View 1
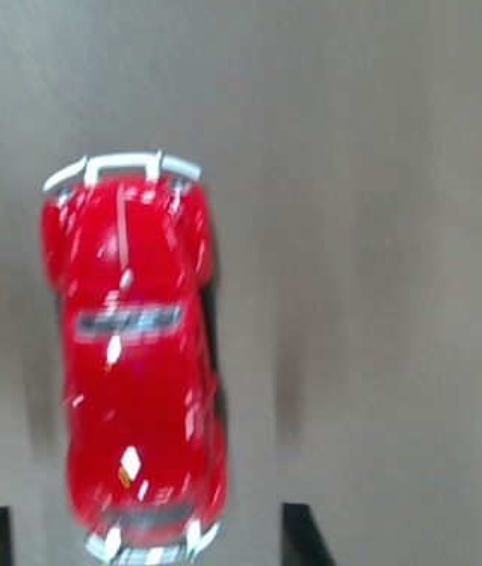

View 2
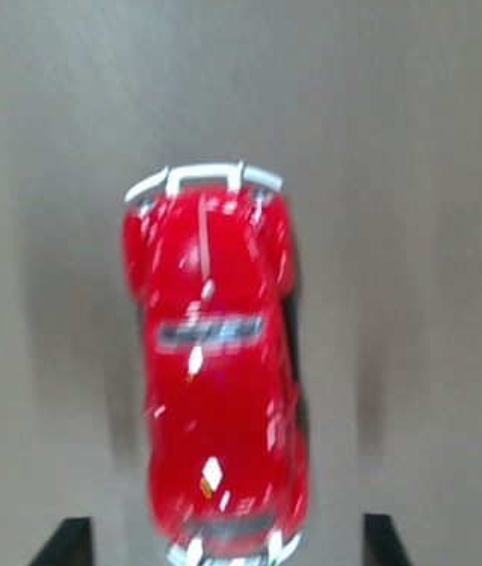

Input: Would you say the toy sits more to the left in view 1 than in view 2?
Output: Yes.
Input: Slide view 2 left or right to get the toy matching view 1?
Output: Left.
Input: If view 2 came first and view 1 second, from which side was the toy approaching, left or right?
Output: Right.
